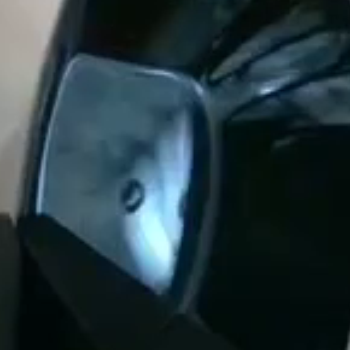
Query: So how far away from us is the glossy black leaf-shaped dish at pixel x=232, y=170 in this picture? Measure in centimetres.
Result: 15.0
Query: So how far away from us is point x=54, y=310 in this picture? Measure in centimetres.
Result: 8.2
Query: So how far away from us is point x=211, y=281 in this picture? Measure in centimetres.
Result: 14.6
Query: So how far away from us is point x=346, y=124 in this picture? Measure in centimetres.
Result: 16.0
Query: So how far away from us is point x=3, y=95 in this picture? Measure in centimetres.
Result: 16.4
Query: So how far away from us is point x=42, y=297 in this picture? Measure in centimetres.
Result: 8.7
